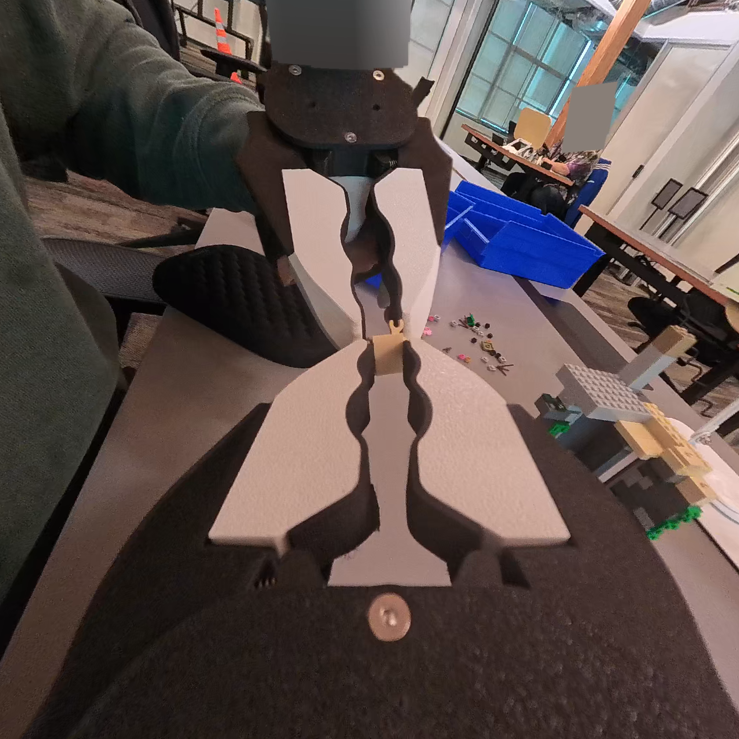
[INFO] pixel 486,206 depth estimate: 81.3 cm
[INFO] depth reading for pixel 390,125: 16.8 cm
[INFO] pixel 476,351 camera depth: 45.0 cm
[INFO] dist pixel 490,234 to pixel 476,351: 53.7 cm
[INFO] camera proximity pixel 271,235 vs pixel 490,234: Pixel 271,235
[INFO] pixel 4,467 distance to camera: 16.0 cm
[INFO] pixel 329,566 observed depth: 20.8 cm
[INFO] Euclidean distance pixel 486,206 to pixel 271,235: 79.2 cm
